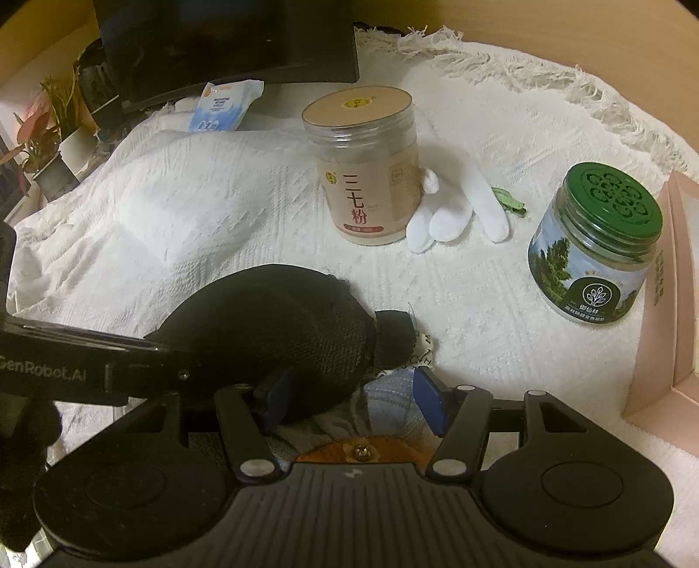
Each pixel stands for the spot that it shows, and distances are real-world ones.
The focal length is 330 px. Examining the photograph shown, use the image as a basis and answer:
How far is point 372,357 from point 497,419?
0.100 meters

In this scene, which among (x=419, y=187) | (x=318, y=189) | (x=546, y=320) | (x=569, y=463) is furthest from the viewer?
(x=318, y=189)

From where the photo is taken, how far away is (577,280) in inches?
5.89

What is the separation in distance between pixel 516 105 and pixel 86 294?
1.640 feet

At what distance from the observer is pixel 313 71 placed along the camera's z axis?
26.9 cm

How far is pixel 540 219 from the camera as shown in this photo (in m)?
0.228

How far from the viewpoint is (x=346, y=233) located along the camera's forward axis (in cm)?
24.6

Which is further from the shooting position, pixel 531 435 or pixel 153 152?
pixel 153 152

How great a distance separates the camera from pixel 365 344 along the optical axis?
0.588 feet

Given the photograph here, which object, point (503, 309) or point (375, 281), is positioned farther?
point (375, 281)

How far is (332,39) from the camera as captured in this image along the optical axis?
0.230 m

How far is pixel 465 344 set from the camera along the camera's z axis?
0.187 metres

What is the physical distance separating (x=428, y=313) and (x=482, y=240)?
0.256 ft

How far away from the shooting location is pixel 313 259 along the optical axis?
247mm

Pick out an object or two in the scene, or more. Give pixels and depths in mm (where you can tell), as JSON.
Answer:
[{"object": "tan lid", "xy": [357, 109], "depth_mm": 178}, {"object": "pink box", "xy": [673, 306]}, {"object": "wipes pack", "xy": [223, 105], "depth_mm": 343}, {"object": "small green clip", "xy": [509, 201], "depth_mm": 233}, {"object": "green-lidded jar", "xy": [599, 245], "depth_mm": 131}, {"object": "white glove", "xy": [455, 210], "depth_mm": 238}]

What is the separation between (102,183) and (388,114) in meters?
0.455

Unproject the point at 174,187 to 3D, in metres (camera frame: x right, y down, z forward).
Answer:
(-0.198, -0.122, 0.300)

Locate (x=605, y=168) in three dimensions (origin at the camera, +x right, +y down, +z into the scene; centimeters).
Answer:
(15.2, -7.9, 14.1)
